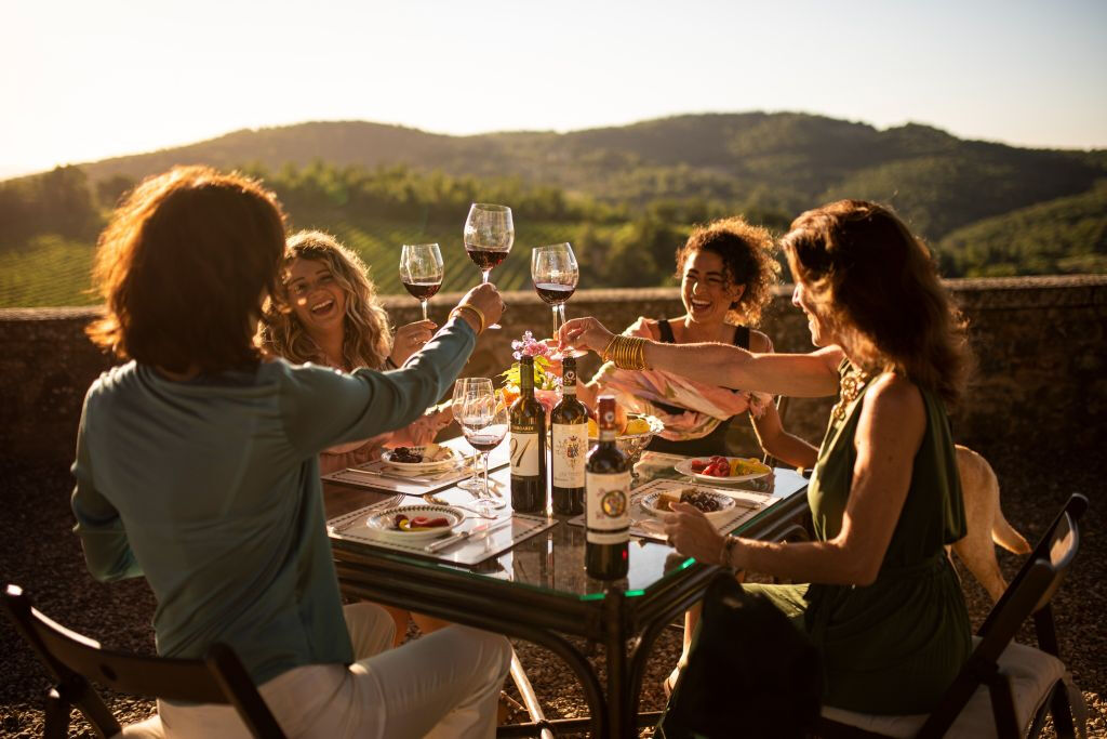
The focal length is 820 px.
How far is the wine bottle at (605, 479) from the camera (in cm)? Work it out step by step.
Opposite edges: (608, 396), (608, 583)
True size: about 36.9 cm
Size in the image = 583 - 396 = 187 px
Distance from the camera = focal length * true size / size in the image = 820 * 36.9 / 187 = 161.8 cm
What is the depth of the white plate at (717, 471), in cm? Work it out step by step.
Opposite edges: (675, 469), (771, 469)
True size: about 28.1 cm
Size in the image = 771 - 675 = 96 px
Distance from the camera = focal length * true size / size in the image = 820 * 28.1 / 96 = 240.0 cm
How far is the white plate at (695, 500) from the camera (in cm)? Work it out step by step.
Opposite edges: (640, 502), (735, 503)
True size: about 24.7 cm
Size in the image = sqrt((735 - 640)^2 + (503 - 502)^2) = 95 px
Distance from the camera = focal length * true size / size in the image = 820 * 24.7 / 95 = 213.2 cm
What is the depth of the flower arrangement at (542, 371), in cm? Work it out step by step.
Opposite edges: (547, 339), (547, 413)
True size: about 20.7 cm
Size in the image = 413 - 339 = 74 px
Distance from the camera = focal length * true size / size in the image = 820 * 20.7 / 74 = 229.4 cm
